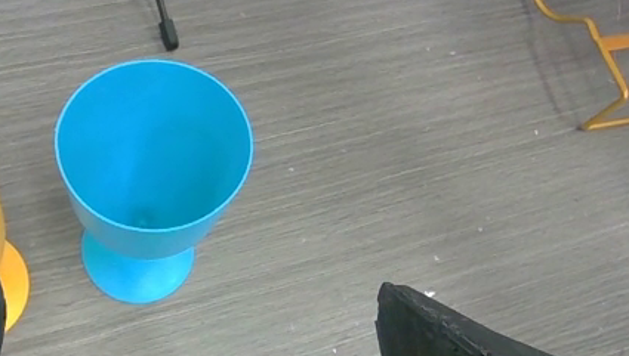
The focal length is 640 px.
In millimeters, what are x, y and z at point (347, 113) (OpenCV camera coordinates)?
(22, -49, 502)

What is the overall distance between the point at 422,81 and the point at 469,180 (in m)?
0.087

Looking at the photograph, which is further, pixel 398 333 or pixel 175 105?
pixel 175 105

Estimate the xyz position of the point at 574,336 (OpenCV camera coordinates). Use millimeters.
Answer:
(184, 115, 491)

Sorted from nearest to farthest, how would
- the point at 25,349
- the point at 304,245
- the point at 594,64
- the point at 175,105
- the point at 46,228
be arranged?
the point at 175,105
the point at 25,349
the point at 46,228
the point at 304,245
the point at 594,64

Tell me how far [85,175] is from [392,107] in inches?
10.74

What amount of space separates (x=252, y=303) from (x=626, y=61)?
39.8cm

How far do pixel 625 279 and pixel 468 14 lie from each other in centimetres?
24.4

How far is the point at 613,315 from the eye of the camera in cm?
50.8

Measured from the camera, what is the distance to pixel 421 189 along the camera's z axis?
49.7 centimetres

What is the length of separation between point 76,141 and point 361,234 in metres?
0.239

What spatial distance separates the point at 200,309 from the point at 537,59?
35.6 cm

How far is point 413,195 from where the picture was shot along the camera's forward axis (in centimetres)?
49.3

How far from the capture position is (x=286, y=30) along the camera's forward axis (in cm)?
51.2

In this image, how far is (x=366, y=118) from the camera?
0.504 metres

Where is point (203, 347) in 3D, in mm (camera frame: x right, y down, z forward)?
(-72, 110, 403)

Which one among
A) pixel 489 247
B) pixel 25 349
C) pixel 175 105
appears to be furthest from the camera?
pixel 489 247

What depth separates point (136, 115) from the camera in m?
0.316

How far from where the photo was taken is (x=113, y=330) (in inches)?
15.29

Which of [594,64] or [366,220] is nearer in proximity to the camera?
[366,220]

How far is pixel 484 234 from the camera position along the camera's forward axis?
1.639ft

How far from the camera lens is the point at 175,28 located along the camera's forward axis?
483mm

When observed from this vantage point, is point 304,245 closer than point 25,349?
No
